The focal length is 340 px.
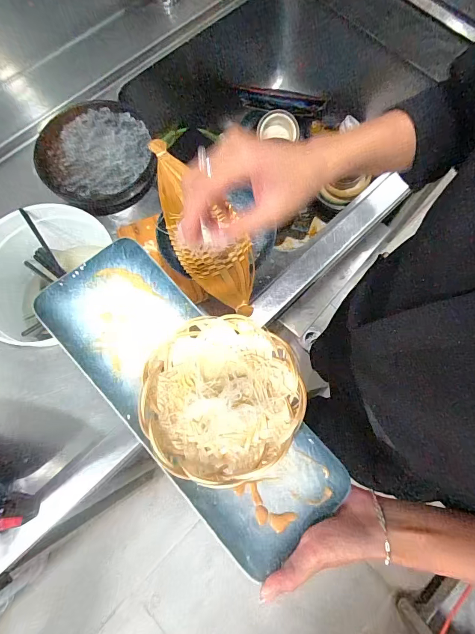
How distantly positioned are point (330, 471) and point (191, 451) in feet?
0.43

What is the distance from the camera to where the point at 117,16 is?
0.67 metres

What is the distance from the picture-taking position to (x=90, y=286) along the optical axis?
1.204 ft

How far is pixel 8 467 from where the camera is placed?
0.50 meters

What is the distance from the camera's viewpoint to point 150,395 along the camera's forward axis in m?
0.33

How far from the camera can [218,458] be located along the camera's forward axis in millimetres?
317

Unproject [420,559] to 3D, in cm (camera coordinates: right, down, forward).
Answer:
(15.6, 20.6, 28.8)

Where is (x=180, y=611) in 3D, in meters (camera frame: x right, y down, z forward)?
(-0.183, 0.955, 1.134)

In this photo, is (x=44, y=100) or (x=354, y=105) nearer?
(x=44, y=100)

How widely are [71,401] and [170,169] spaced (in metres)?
0.37

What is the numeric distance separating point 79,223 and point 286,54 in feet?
2.32

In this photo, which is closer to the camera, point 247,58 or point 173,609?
point 247,58

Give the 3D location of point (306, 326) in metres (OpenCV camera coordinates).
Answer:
(0.213, 0.029, 1.040)

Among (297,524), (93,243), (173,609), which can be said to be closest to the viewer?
(297,524)

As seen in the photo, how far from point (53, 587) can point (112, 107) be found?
4.483 feet

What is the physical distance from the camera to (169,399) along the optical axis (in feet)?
1.09

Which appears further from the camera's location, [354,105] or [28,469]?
[354,105]

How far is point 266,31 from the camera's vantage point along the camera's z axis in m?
0.80

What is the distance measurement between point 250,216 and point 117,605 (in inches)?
54.13

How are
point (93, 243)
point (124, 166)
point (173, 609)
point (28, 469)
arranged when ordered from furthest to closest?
point (173, 609)
point (93, 243)
point (124, 166)
point (28, 469)

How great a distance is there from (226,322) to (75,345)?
150mm

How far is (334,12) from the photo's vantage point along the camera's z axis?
32.01 inches

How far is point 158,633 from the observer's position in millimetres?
1109
